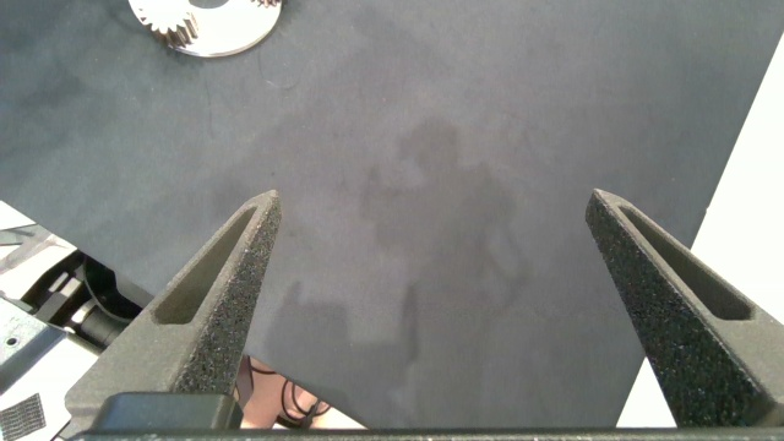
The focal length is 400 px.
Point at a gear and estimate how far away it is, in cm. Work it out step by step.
Position in the image: (167, 17)
Endpoints: (142, 23), (196, 23)
Size in pixels = 196 - 142 = 54 px
Actual size ~ 4.6 cm
Distance = focal length * actual size / size in pixels = 400 * 4.6 / 54 = 34.1 cm
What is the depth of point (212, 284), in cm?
9.3
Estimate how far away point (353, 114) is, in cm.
38.8
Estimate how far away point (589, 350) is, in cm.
39.5
